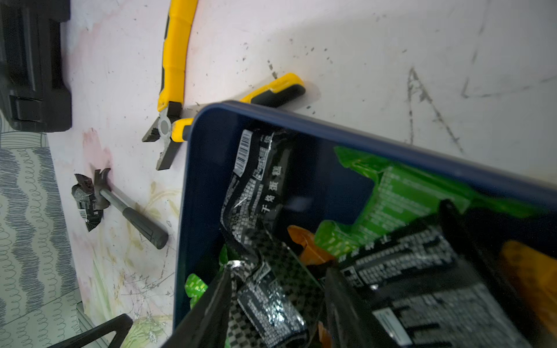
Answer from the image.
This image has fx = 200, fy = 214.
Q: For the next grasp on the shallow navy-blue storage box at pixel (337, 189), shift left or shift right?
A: right
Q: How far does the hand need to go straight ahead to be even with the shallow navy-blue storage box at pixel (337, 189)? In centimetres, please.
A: 4.0
